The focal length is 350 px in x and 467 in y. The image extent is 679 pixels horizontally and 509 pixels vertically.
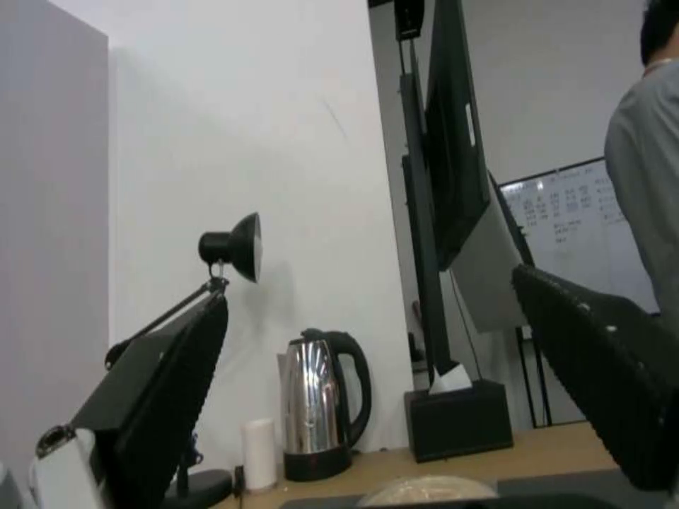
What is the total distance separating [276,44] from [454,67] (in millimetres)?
516

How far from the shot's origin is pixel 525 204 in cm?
255.8

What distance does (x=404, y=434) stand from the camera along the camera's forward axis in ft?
2.694

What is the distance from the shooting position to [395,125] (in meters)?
3.337

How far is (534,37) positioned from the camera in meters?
3.018

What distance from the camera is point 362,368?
2.585ft

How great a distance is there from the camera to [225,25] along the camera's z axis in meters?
1.053

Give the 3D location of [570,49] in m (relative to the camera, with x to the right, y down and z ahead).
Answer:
(2.005, -1.376, 2.913)

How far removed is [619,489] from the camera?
0.477 metres

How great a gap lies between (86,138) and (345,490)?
1.056 metres

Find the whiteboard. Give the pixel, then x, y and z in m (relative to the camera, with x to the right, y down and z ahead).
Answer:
(566,226), at (1.665, -0.187, 2.477)

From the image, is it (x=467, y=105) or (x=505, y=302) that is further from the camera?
(x=505, y=302)

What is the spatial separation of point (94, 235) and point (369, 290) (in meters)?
0.820

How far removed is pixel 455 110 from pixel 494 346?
2.411 meters

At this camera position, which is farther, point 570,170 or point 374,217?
point 570,170

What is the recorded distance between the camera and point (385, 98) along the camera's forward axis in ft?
11.085

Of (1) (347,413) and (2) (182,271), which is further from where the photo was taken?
(2) (182,271)

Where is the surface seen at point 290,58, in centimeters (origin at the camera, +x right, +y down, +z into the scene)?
(-14.2, -44.5, 99.5)
